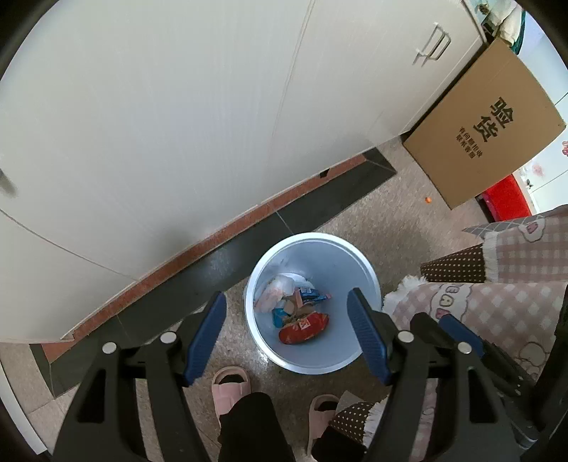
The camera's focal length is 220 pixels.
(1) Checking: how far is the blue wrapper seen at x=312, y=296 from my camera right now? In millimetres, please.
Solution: It's roughly 559 millimetres from the lens.
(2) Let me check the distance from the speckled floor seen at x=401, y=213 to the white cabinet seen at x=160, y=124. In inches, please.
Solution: It comes to 33.6 inches.
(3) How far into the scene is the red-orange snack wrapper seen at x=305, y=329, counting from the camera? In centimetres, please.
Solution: 49.9 centimetres from the camera.
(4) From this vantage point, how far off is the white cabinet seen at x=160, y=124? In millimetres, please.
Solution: Around 179 millimetres.
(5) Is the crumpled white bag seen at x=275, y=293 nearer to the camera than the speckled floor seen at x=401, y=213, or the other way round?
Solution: It's the crumpled white bag.
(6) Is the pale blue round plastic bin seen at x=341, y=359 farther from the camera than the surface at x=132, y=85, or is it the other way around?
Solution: The pale blue round plastic bin seen at x=341, y=359.
